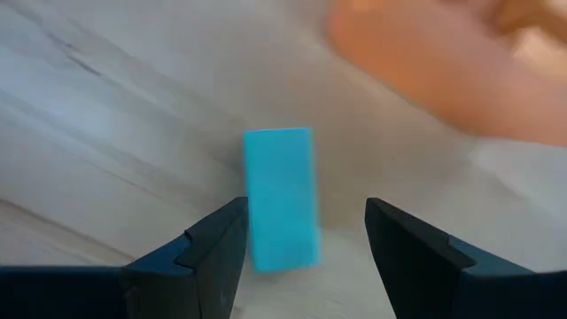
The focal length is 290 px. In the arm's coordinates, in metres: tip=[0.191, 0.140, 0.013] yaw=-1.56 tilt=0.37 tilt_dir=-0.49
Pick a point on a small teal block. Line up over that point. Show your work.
Small teal block: at (278, 149)
Where the gripper would land: (306, 208)
Error right in the image ≈ -0.012 m
Error up in the image ≈ 0.024 m
Image right, in the arm's axes = (cos(yaw), sin(yaw)) = (cos(-1.56), sin(-1.56)) = (0.011, -1.000)
Image up, in the arm's axes = (-sin(yaw), cos(yaw)) = (1.000, 0.011)
Move = error right · image right + error up · image up = -0.012 · (0.011, -1.000) + 0.024 · (1.000, 0.011) = (0.024, 0.012) m
Target = tip + move = (0.191, 0.140) + (0.024, 0.012) = (0.215, 0.152) m
Length of the move = √(0.024² + 0.012²) = 0.027 m
Lined up before the move (within 0.02 m)? 0.027 ≥ 0.02, so no
